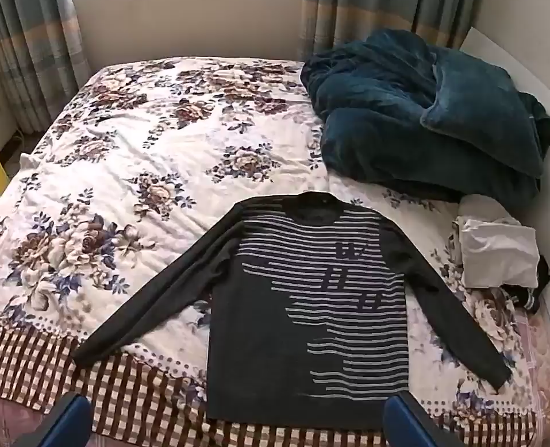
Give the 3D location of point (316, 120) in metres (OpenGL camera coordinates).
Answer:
(0.159, 0.387, -1.272)

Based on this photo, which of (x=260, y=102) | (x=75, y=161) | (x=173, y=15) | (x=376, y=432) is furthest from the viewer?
(x=173, y=15)

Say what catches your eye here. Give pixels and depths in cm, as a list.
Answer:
- heaped teal blanket (419, 118): 93.0 cm
- dark long-sleeve sweater (291, 325): 72.1 cm
- crumpled white garment (499, 249): 80.9 cm
- bed (143, 417): 54.8 cm
- flowery quilt (95, 176): 99.3 cm

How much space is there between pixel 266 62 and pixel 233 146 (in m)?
0.720

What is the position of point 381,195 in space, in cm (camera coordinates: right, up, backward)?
(32.1, 9.2, -103.8)

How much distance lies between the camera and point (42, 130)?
6.590ft

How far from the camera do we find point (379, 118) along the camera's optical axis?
982mm

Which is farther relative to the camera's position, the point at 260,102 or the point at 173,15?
the point at 173,15

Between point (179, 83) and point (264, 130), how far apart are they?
525 mm

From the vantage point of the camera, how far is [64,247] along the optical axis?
0.797 m

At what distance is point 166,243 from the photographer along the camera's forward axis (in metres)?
0.834

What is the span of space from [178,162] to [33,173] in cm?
54.1

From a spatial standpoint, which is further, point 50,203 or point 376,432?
point 50,203

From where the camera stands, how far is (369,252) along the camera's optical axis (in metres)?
0.875

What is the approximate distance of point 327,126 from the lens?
3.682 ft

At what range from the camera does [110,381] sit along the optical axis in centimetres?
58.4

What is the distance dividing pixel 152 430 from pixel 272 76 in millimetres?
1425

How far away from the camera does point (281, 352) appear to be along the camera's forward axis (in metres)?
0.675
